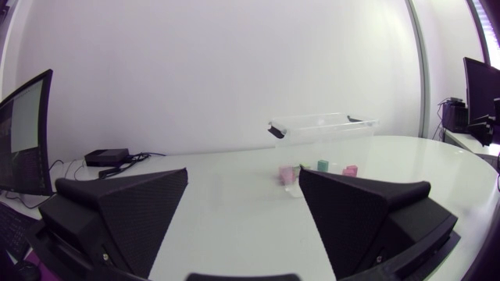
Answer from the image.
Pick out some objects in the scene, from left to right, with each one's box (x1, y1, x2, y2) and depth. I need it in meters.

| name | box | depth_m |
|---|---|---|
| black cable | [97, 152, 151, 180] | 0.719 |
| clear plastic bin | [269, 113, 379, 197] | 0.371 |
| pink block | [279, 166, 295, 185] | 0.422 |
| green block | [317, 160, 329, 172] | 0.380 |

